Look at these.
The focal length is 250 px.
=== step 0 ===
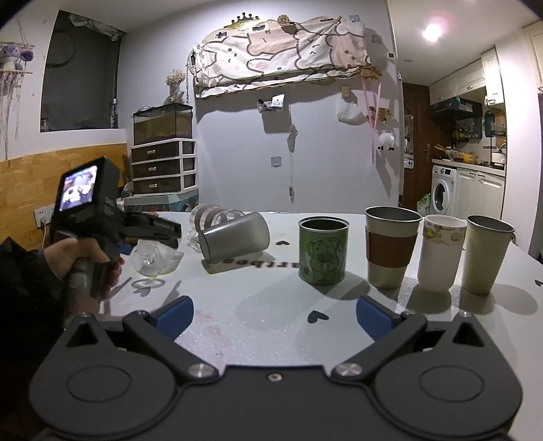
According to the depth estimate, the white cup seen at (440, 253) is 28cm from the camera.
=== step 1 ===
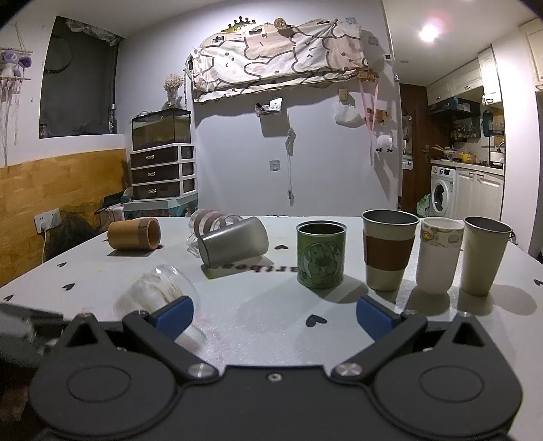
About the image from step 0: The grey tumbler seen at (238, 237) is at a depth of 42cm.
